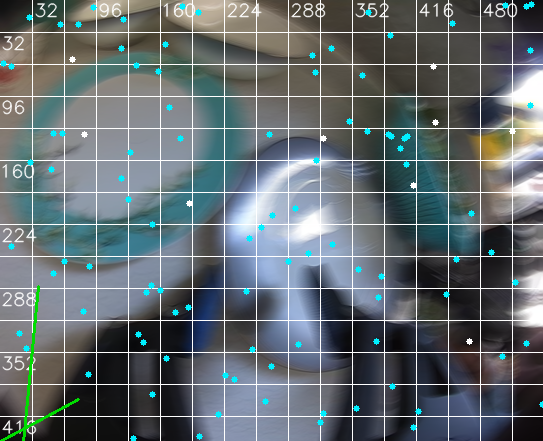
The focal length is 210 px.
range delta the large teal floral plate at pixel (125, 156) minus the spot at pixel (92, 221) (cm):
2.0
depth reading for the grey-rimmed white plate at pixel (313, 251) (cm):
15.0
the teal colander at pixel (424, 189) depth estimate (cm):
15.5
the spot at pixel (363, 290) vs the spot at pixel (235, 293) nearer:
spot at pixel (235, 293)
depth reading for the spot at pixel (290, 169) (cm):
15.5
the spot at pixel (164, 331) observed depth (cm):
6.1
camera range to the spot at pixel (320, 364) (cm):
11.7
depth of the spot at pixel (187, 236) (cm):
11.5
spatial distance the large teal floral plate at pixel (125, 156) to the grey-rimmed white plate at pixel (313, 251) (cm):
14.6
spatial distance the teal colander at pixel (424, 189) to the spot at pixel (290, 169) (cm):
13.1
